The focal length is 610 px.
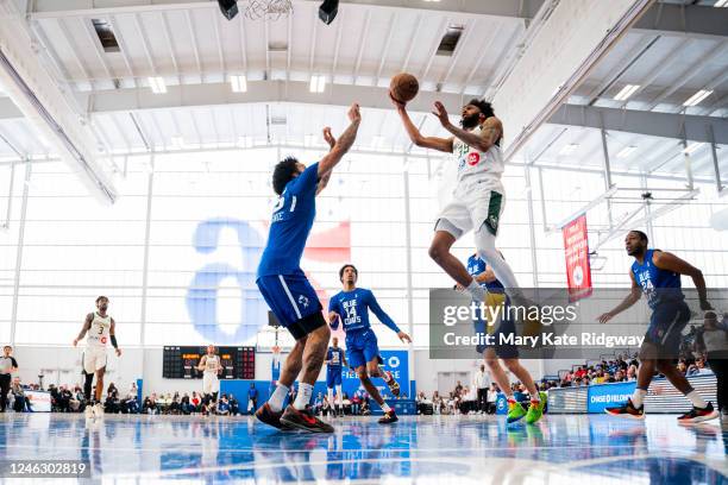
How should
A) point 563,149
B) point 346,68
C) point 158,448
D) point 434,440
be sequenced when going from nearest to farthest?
1. point 158,448
2. point 434,440
3. point 346,68
4. point 563,149

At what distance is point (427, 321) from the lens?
103 feet

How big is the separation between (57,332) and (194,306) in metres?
6.95

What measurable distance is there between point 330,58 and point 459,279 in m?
17.1

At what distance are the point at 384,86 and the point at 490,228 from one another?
18.1 m

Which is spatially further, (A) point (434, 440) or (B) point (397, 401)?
(B) point (397, 401)

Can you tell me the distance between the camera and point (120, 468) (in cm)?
253

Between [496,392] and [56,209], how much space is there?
23838mm

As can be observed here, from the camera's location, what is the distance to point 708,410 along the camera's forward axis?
614 cm

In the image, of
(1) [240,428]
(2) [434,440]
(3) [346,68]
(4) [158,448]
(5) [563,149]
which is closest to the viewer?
(4) [158,448]

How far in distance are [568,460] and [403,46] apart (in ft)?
59.9

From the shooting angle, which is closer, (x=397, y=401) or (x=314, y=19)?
(x=314, y=19)

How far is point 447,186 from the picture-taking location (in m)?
24.2

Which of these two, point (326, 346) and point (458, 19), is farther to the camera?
point (458, 19)

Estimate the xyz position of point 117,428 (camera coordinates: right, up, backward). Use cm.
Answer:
(-245, -185, -603)

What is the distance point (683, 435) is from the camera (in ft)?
14.1

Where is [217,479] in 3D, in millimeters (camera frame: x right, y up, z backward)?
(-535, -864, -2209)

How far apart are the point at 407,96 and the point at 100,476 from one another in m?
3.91

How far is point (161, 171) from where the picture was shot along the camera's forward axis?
31.8 meters

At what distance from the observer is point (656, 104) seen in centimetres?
2172

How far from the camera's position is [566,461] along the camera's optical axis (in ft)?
8.88

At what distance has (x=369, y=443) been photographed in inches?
151

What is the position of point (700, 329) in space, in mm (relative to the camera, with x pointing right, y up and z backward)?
(4108, -1069, -7418)
